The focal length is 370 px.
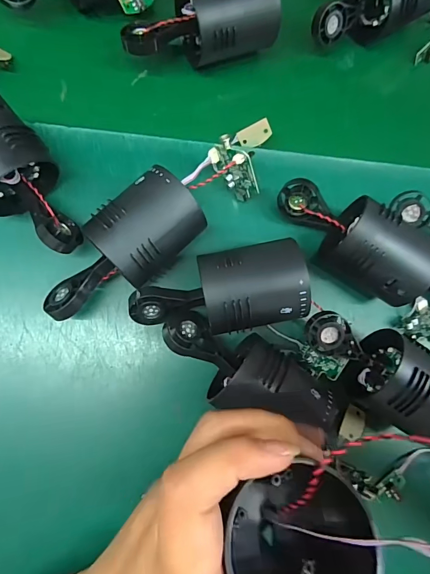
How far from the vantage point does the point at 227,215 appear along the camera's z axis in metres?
0.287

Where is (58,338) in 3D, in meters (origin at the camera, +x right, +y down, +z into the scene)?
(-0.111, 0.037, 0.259)

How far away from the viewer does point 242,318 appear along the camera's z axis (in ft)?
0.745

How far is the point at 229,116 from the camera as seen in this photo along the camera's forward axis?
0.989 ft

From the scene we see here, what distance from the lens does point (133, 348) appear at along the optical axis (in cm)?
26.6

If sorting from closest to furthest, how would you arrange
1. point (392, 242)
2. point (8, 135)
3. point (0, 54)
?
point (8, 135) → point (392, 242) → point (0, 54)

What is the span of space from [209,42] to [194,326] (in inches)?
7.99

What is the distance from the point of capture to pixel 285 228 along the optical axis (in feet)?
0.953

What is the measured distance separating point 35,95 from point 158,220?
157 millimetres

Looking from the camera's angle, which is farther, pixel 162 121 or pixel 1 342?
pixel 162 121

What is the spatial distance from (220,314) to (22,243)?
0.155 meters

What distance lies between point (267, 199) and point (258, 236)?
0.032 m

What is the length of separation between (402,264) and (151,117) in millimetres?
217

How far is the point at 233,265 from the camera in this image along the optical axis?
0.745 feet

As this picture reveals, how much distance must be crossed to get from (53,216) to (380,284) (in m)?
0.226

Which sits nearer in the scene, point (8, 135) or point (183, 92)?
point (8, 135)

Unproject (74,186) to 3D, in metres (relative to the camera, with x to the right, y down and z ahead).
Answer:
(-0.104, -0.075, 0.272)

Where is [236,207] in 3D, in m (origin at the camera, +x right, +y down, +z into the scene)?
(0.017, -0.062, 0.289)

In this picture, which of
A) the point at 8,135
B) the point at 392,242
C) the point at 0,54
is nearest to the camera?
the point at 8,135

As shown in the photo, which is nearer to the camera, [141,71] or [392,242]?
[392,242]

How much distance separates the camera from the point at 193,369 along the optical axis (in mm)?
267

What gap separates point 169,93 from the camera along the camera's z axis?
30.0cm

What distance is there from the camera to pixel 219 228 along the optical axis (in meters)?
0.285
